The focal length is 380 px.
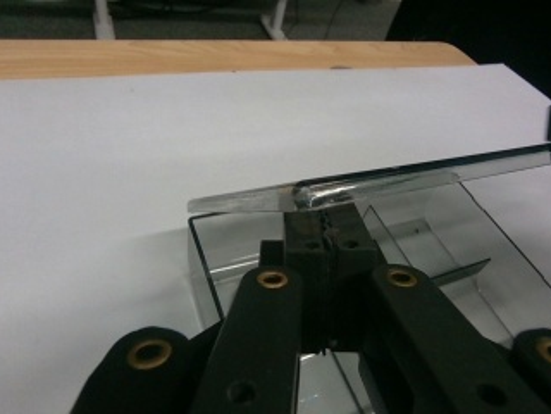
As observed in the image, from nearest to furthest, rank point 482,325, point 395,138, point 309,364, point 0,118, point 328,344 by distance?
point 328,344
point 309,364
point 482,325
point 0,118
point 395,138

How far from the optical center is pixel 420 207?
280 mm

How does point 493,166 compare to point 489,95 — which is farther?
point 489,95

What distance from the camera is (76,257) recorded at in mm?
206

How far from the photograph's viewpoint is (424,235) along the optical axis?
0.891 feet

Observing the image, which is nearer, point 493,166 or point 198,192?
point 493,166

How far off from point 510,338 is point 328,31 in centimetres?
211.0

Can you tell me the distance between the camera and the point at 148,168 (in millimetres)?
260

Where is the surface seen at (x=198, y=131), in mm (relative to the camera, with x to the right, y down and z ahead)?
(-60, -59, 294)

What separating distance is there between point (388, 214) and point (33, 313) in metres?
0.226

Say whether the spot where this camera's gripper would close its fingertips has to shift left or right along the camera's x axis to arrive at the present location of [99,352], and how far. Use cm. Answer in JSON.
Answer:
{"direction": "left", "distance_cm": 9.5}

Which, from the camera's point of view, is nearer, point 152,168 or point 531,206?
point 152,168

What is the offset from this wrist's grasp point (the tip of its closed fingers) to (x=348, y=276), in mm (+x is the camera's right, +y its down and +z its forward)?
(5, 7, -35)

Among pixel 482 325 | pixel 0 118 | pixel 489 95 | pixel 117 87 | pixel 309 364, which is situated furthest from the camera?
pixel 489 95

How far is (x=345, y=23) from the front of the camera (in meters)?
2.194

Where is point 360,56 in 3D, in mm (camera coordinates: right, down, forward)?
(111, -197, 486)

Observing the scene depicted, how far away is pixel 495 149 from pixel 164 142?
0.318 meters

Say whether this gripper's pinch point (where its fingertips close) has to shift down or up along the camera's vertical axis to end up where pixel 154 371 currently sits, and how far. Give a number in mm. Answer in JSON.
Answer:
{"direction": "down", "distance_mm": 16}

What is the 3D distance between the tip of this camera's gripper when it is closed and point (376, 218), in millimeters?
168

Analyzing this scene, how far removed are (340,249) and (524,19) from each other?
1.250 meters

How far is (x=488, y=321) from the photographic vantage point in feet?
0.770

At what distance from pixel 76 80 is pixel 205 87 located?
0.342 feet

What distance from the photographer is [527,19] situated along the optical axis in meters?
0.991

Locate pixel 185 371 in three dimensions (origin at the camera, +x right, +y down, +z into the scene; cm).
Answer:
(-1.3, 2.4, 5.5)

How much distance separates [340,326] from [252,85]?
1.012 ft

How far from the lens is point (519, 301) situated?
223 mm

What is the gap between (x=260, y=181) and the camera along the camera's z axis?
27.3cm
